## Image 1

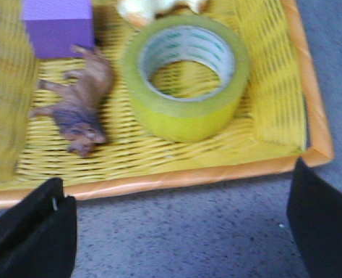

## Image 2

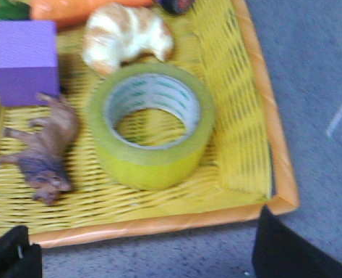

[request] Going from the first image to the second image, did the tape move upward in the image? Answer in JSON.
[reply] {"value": "no"}
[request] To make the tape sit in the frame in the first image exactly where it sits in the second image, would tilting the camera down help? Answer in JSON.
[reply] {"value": "no"}
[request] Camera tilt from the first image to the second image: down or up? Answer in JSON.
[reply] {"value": "up"}
